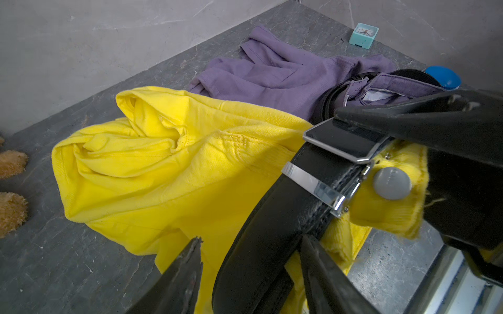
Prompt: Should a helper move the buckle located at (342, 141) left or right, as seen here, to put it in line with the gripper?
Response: left

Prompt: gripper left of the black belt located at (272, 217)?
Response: yes

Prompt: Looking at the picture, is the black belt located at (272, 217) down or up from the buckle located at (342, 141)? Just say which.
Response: down

